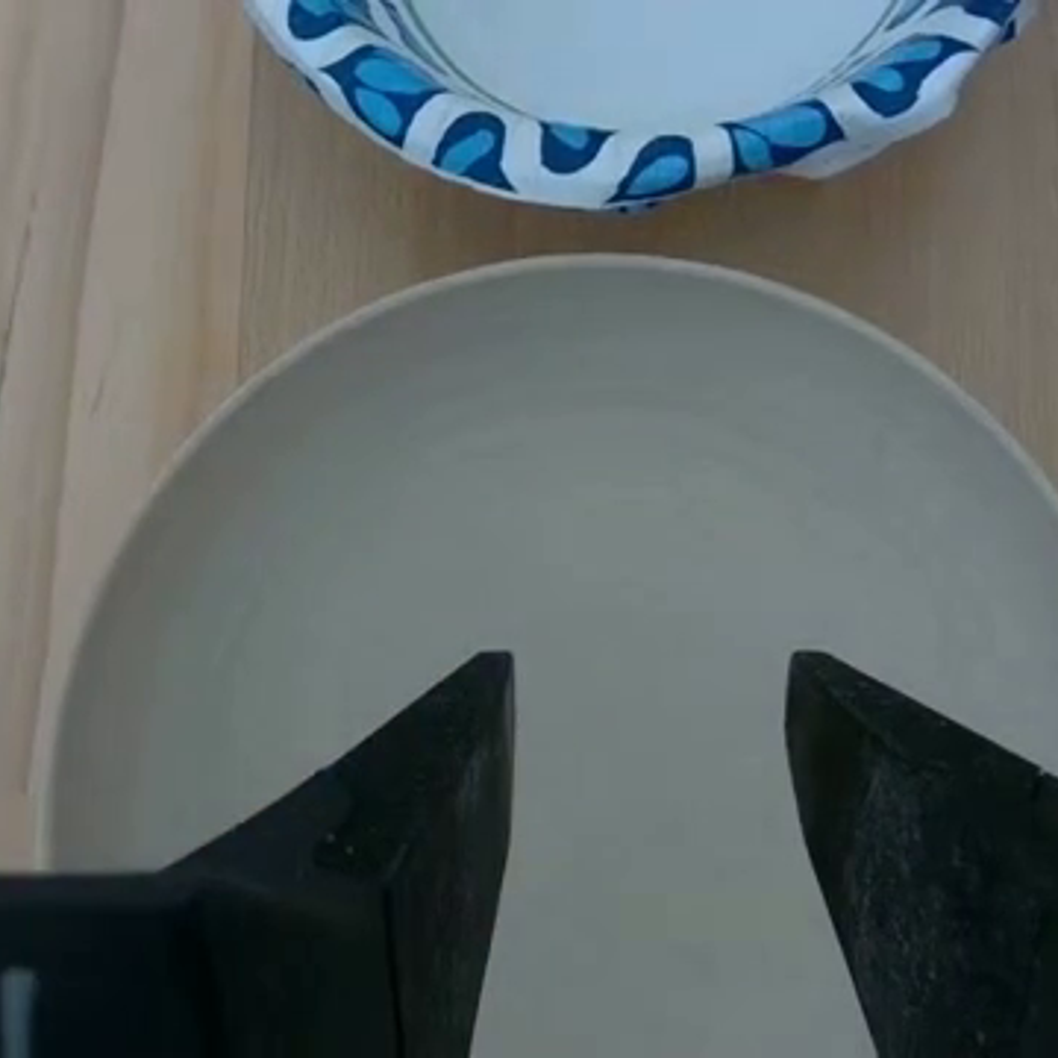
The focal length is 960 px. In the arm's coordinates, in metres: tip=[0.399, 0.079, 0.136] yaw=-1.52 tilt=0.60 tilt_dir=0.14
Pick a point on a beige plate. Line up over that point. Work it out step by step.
Beige plate: at (603, 468)
Where the gripper would land: (658, 739)
Error right in the image ≈ -0.011 m
Error up in the image ≈ 0.060 m
Image right, in the arm's axes = (cos(yaw), sin(yaw)) = (cos(-1.52), sin(-1.52)) = (0.051, -0.999)
Image up, in the arm's axes = (-sin(yaw), cos(yaw)) = (0.999, 0.051)
Move = error right × image right + error up × image up = -0.011 × (0.051, -0.999) + 0.060 × (0.999, 0.051) = (0.059, 0.014) m
Target = tip + move = (0.399, 0.079) + (0.059, 0.014) = (0.458, 0.093) m
Distance to move = √(0.059² + 0.014²) = 0.061 m
Lined up already (within 0.02 m)? 0.061 ≥ 0.02, so no
